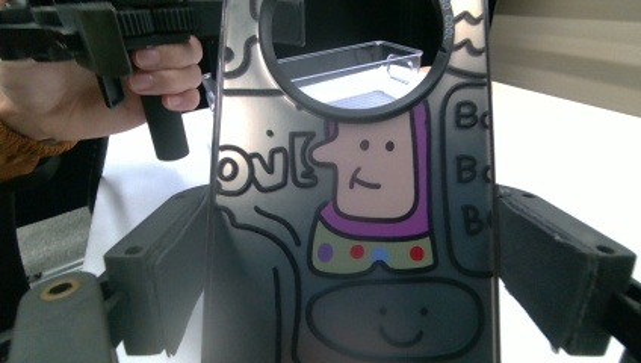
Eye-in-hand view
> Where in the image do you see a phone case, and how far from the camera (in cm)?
(356,198), 8 cm
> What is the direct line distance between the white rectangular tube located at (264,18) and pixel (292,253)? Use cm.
I can't find the white rectangular tube in this picture.
